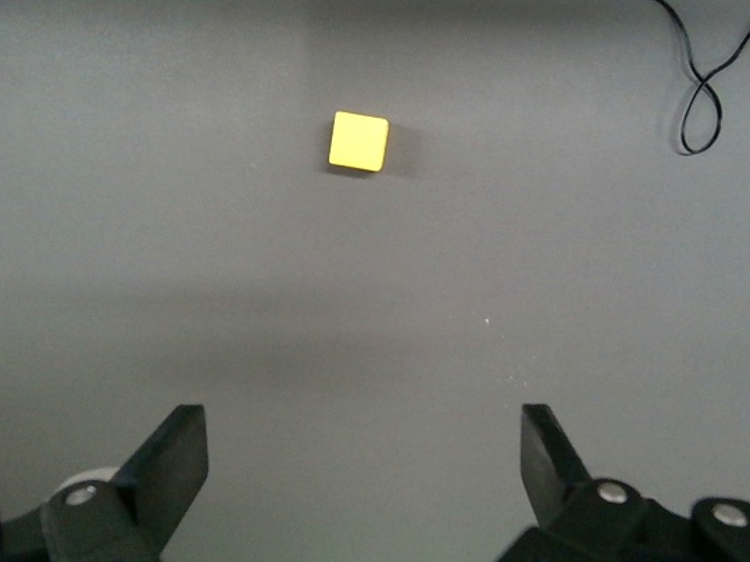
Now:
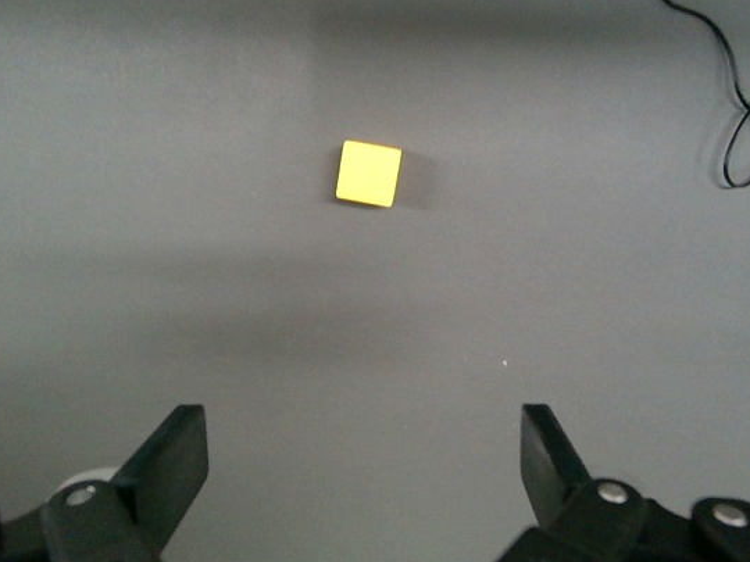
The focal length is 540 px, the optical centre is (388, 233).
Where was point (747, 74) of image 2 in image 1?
[700, 50]
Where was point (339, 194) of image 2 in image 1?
[332, 161]
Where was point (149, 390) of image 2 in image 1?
[156, 352]
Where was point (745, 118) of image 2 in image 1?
[698, 90]
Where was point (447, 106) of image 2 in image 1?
[430, 82]
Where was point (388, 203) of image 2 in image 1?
[377, 168]
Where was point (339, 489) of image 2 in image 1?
[335, 444]
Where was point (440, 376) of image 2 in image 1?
[428, 334]
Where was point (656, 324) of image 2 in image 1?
[625, 281]
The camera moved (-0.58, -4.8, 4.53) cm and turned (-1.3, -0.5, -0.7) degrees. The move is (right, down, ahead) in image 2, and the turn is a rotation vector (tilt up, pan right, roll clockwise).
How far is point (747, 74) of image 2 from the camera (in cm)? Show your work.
Match in image 1: (700, 50)
Lens distortion: small
Corrected for the turn = (700, 50) rotated by (1.3, 0.5, 0.7) degrees = (711, 39)
Shift in x = 711 − 747 = -36 px
Pixels from centre = 711 − 388 = 323 px
Depth = (focal length × move right − pixels from centre × move ahead) / shift = (540 × (-0.58) − 323 × 4.53) / (-36) = (-313.2 − 1463.19) / (-36) = -1776.39 / (-36) = 49.3 cm
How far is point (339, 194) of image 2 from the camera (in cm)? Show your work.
Match in image 1: (332, 161)
Lens distortion: small
Corrected for the turn = (332, 161) rotated by (1.3, 0.5, 0.7) degrees = (338, 148)
Shift in y = 148 − 194 = -46 px
Pixels from centre = 148 − 233 = -85 px
Depth = (focal length × move down − pixels from centre × move ahead) / shift = (540 × (-4.8) − (-85) × 4.53) / (-46) = (-2592 − (-385.05)) / (-46) = -2206.95 / (-46) = 48.0 cm
